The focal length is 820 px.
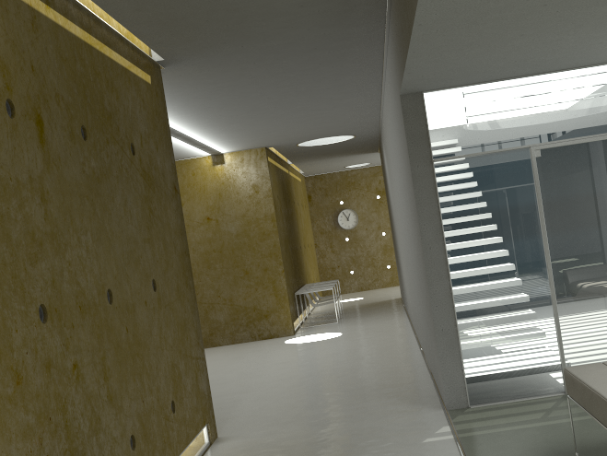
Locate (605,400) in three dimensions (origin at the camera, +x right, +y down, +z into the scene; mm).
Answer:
(1559, 889, 4109)

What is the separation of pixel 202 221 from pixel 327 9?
845cm

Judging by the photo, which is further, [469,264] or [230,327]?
[230,327]

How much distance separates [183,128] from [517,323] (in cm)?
573

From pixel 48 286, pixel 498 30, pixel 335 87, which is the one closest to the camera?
pixel 48 286

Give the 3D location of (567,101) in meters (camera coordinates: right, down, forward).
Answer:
(2.22, -1.06, 6.76)

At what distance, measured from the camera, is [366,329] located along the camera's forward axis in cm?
1341

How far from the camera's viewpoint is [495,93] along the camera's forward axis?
22.4ft

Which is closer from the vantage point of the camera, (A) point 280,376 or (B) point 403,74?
(B) point 403,74

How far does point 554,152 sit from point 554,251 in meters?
0.83

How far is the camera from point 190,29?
621 centimetres

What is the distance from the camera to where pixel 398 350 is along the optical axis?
417 inches

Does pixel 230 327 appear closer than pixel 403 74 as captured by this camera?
No

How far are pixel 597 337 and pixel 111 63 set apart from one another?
441cm

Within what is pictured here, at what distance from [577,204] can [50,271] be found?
4.39m

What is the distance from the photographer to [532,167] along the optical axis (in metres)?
6.74

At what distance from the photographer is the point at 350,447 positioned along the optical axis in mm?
6170

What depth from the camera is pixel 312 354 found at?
11.5m

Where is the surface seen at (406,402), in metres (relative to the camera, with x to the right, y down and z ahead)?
(0.95, 1.60, 7.42)

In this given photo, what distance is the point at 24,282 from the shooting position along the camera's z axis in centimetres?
388

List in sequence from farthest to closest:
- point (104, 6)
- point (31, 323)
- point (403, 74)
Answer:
point (403, 74) > point (104, 6) > point (31, 323)

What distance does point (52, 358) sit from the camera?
4049mm

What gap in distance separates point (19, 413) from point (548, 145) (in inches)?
187
